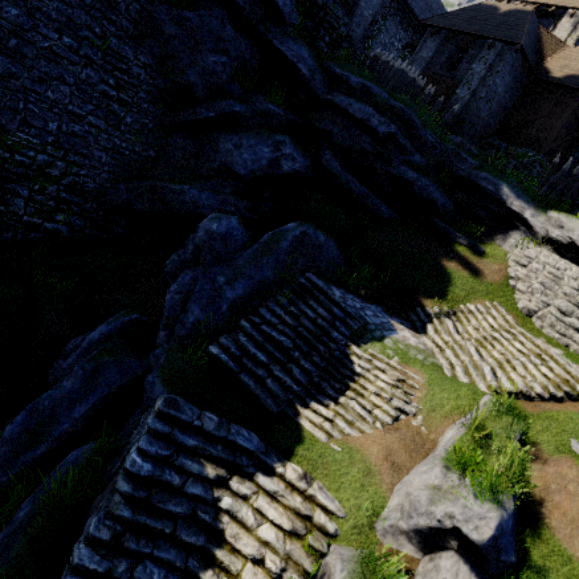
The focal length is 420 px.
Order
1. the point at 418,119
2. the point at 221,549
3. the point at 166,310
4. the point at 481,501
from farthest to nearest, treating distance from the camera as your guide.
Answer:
the point at 418,119
the point at 166,310
the point at 221,549
the point at 481,501

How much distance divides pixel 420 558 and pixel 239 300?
23.1ft

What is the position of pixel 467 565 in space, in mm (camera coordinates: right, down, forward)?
(3038, 4635, 7243)

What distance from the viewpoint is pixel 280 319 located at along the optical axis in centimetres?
1143

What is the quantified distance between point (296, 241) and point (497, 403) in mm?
7075

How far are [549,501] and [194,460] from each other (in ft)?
22.6

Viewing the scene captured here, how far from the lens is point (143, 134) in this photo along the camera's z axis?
15355 mm

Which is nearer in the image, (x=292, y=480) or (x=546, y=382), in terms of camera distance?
(x=292, y=480)

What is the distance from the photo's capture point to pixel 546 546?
762cm

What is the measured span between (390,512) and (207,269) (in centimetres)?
754

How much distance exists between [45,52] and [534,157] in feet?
69.5

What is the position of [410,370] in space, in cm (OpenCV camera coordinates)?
(313, 204, 1076)

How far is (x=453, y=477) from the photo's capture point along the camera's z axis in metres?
7.71

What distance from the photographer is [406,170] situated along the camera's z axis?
15.5 meters

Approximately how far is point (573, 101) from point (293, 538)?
23.6m

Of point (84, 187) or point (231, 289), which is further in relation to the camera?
point (84, 187)

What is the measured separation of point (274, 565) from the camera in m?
7.41

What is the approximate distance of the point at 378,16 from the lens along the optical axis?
1798 centimetres

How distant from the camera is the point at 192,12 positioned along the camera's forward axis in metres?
13.9

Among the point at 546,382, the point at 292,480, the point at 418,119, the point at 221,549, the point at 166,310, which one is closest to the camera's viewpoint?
the point at 221,549

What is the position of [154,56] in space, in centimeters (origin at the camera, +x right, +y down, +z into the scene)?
(-447, -788, 1433)

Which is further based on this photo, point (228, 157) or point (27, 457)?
point (228, 157)

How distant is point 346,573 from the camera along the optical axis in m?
6.96
